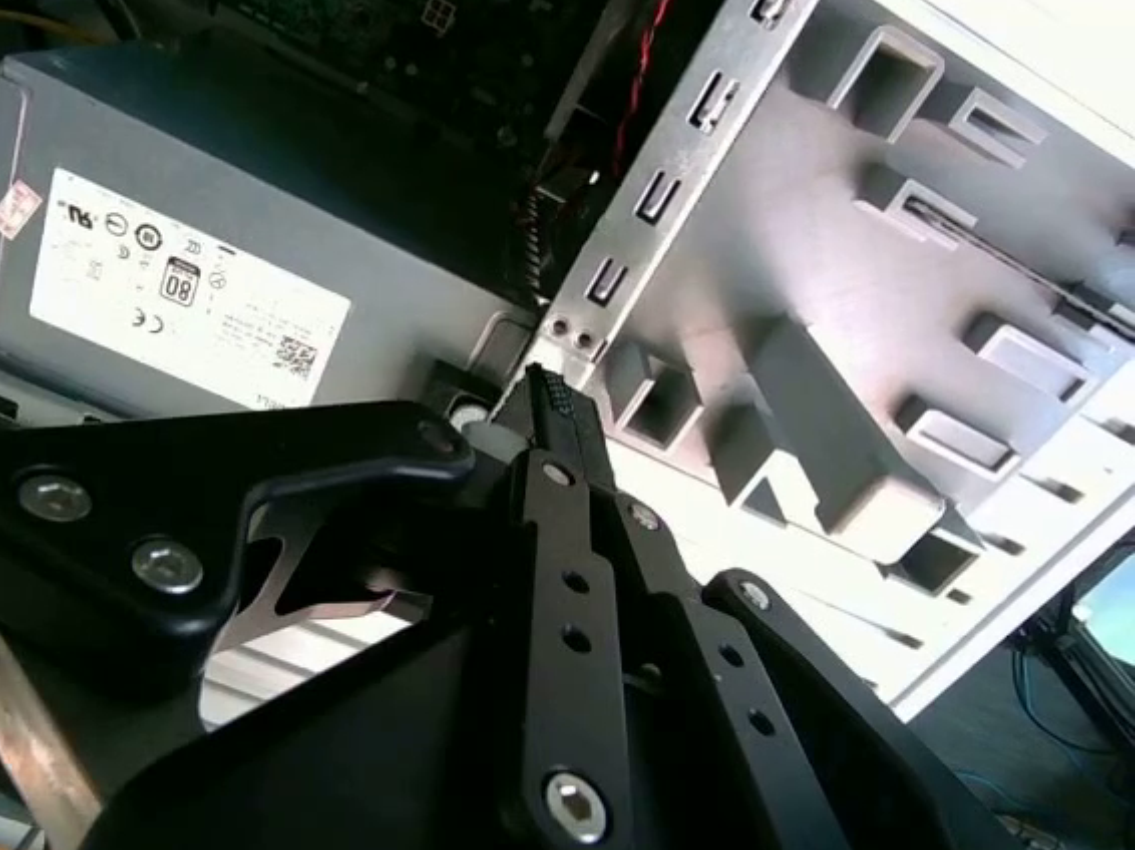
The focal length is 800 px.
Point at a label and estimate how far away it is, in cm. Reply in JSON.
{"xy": [129, 279], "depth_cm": 20.5}
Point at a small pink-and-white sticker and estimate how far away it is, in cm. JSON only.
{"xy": [19, 205], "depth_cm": 19.6}
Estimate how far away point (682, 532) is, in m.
0.43
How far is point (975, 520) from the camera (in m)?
0.42
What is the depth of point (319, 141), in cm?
24.5
